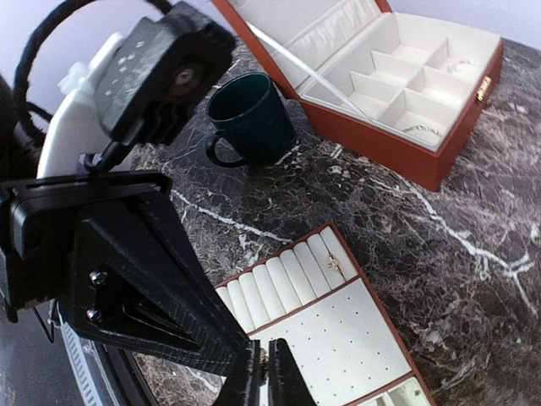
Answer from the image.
**Question:** Which one is farther, camera-wise: the dark green cup seen at (249, 114) or the surface at (353, 309)?
**Answer:** The dark green cup seen at (249, 114).

**Question:** Give me the direct distance from the dark green cup seen at (249, 114) to the surface at (133, 173). (Unit: meters)
**Answer:** 0.188 metres.

**Question:** Looking at this photo, is the surface at (443, 331) farther from the camera than the surface at (452, 15)? Return a boolean.
**Answer:** False

**Question:** Depth reading at the surface at (133, 173), in meters?
**Answer:** 0.139 metres.

